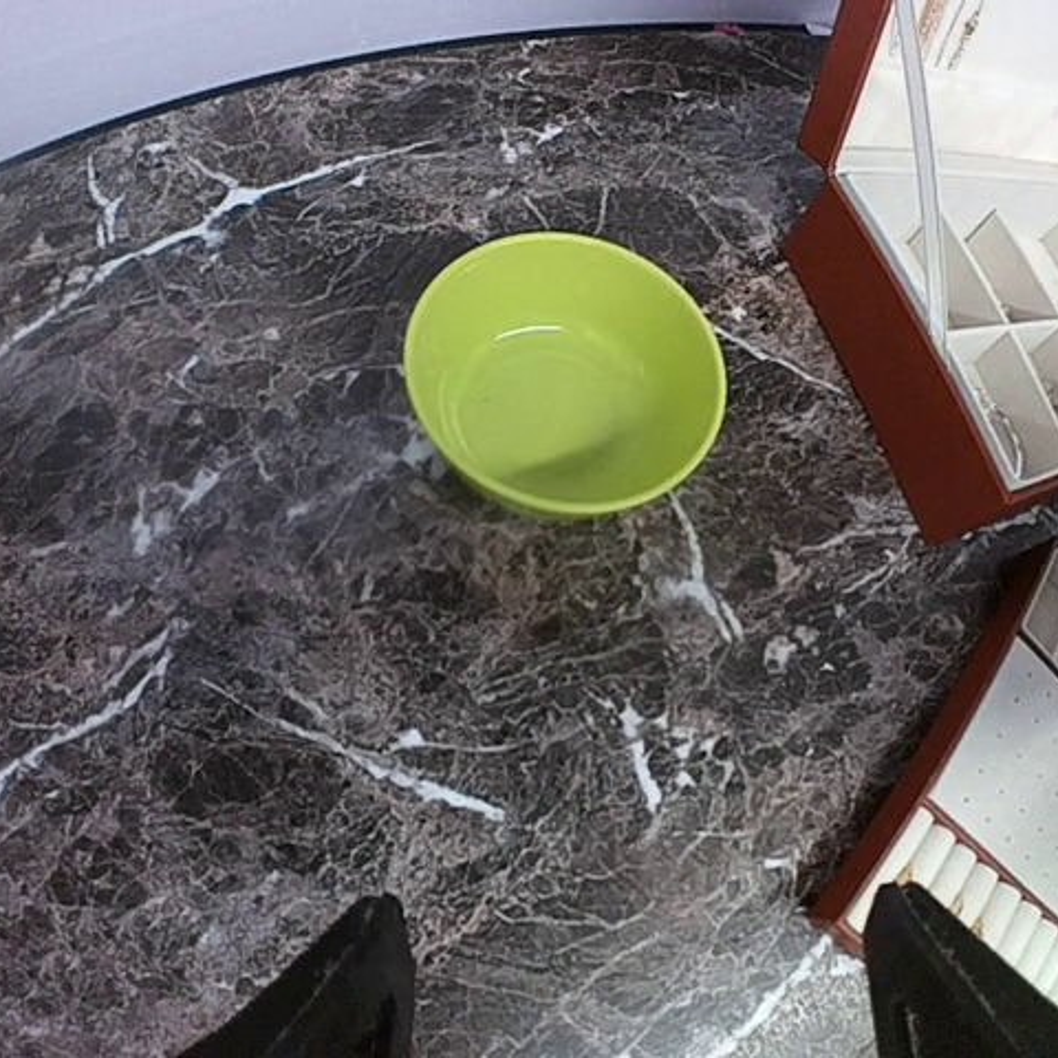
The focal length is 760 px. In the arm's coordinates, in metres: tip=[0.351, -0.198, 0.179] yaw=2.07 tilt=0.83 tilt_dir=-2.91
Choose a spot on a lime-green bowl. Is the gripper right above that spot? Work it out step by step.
Lime-green bowl: pixel (563, 369)
Spot straight below the gripper: (507, 863)
Offset right in the image ≈ 0.014 m
Offset up in the image ≈ 0.187 m
Image right, in the arm's axes = (cos(yaw), sin(yaw)) = (cos(2.07), sin(2.07)) = (-0.479, 0.878)
Image up, in the arm's axes = (-sin(yaw), cos(yaw)) = (-0.878, -0.479)
Move = offset right · image right + offset up · image up = 0.014 · (-0.479, 0.878) + 0.187 · (-0.878, -0.479) = (-0.171, -0.077) m
New position = tip + move = (0.351, -0.198) + (-0.171, -0.077) = (0.180, -0.275) m
Length of the move = √((-0.171)² + (-0.077)²) = 0.188 m
Lined up (within 0.02 m)? 0.188 ≥ 0.02, so no
